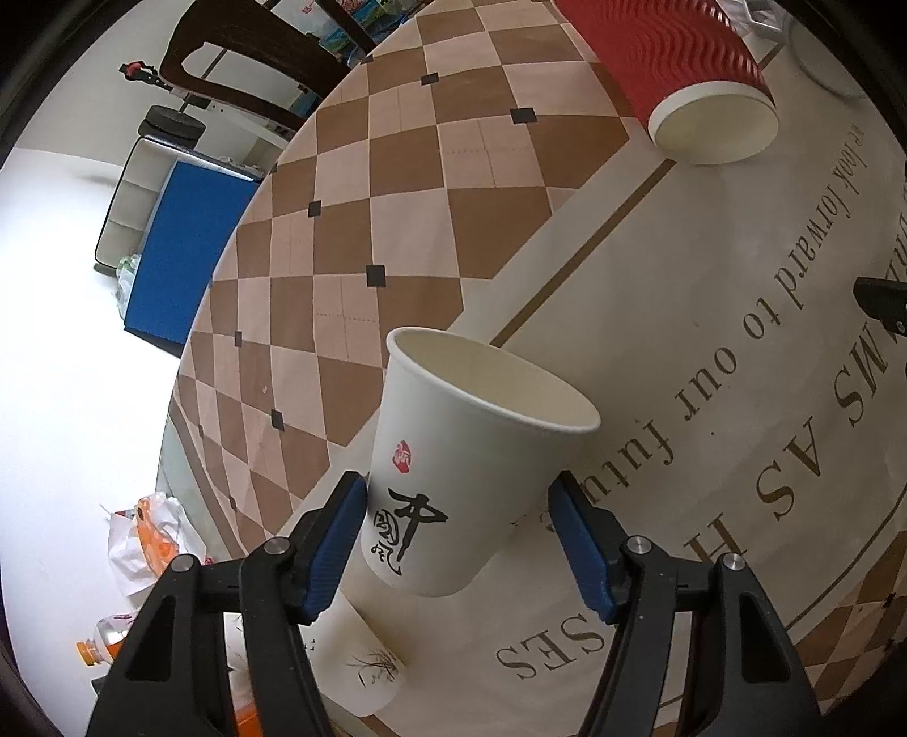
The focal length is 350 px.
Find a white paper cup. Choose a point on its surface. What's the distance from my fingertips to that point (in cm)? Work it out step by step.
Where the fingertips would meet: at (455, 475), depth ≈ 13.1 cm
White paper cup: at (477, 431), depth ≈ 8.2 cm
Forward = object depth - fingertip depth = 8.2 - 13.1 = -4.9 cm
Right of the fingertips ≈ 0.5 cm
Down from the fingertips ≈ -2.4 cm
Distance = sqrt(forward^2 + right^2 + down^2) = sqrt((-4.9)^2 + 0.5^2 + (-2.4)^2) = 5.5 cm
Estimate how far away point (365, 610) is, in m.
0.193
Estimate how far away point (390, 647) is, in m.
0.186
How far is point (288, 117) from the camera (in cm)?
63.7
